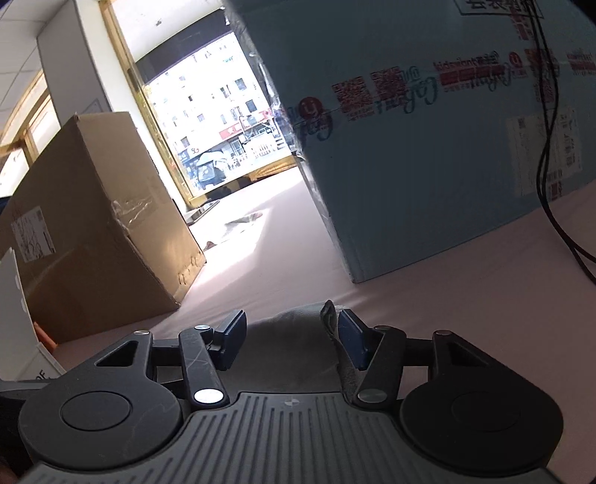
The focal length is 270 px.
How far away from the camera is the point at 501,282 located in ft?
0.514

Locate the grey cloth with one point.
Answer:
[283,335]

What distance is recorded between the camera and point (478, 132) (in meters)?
0.172

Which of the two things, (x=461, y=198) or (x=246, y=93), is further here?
(x=246, y=93)

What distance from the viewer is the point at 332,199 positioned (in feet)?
0.665

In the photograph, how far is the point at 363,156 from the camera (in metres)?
0.188

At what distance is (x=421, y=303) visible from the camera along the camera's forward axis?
182mm

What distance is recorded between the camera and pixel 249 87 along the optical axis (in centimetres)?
308.9

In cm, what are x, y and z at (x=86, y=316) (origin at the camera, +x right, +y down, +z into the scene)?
(-33.7, 11.3, 36.4)

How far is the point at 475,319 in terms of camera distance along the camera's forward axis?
14.6 cm

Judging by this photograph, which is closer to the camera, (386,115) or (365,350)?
(365,350)

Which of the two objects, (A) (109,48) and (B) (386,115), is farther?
(A) (109,48)

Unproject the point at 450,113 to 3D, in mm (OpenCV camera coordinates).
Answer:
(124, -104, 168)

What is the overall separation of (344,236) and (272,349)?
10.3 cm

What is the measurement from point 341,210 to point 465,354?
0.149 metres

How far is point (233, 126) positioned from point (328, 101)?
3.515m

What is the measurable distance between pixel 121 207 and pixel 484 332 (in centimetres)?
37.2

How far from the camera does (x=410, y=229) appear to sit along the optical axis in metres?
0.211
